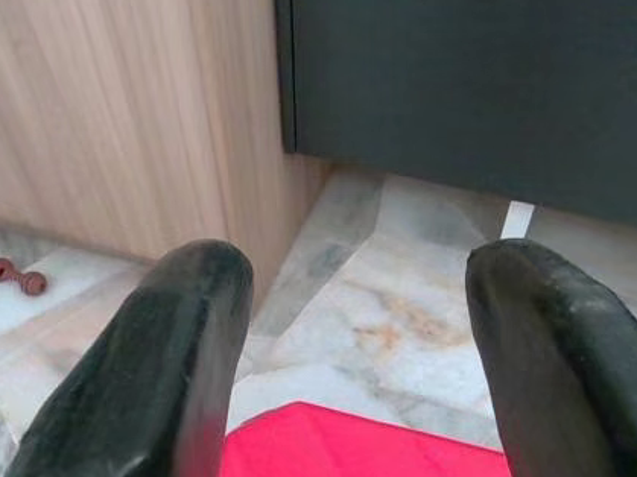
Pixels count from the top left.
> What depth does the camera see pixel x=224, y=386 at, in m?
0.083 metres
> Distance of pixel x=152, y=155 from camera < 1 metre? Return a boolean.
true
> How far back from the lens is pixel x=15, y=221, in m?
1.000 metres
